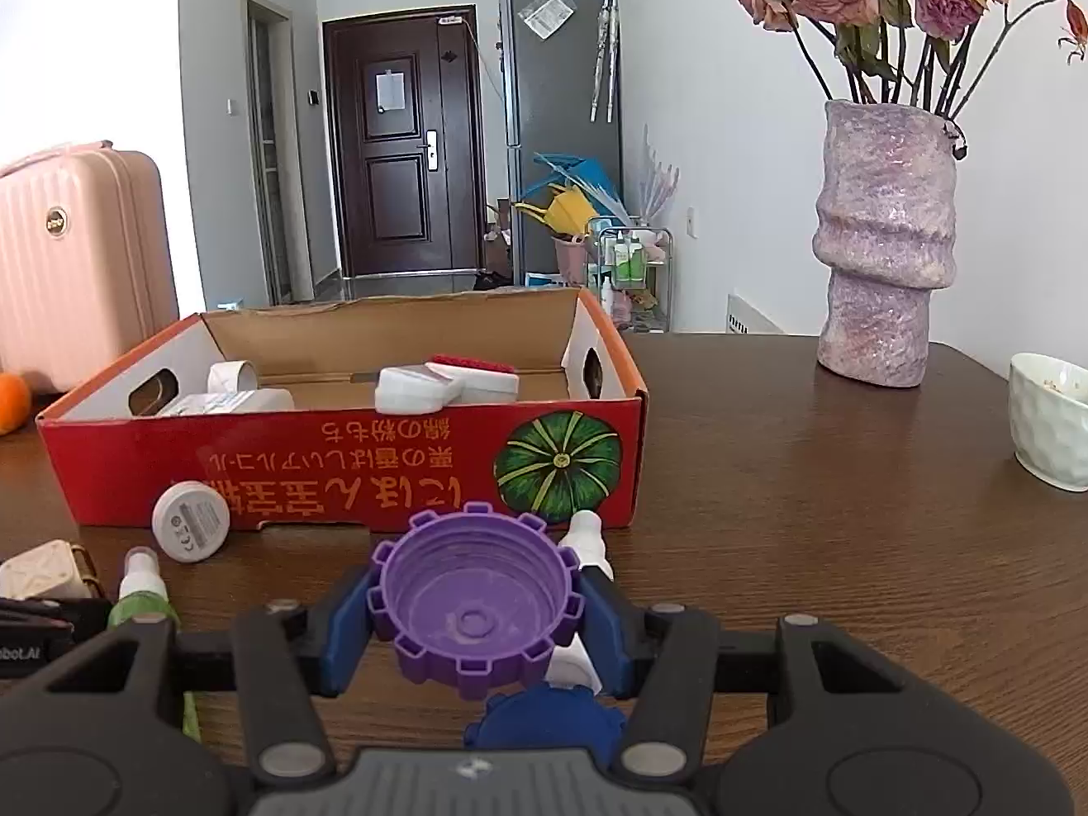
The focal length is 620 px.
the purple cap est. width: 44 mm
closer to viewer the green spray bottle vs the purple cap: the purple cap
distance camera to the red cardboard box: 279 mm
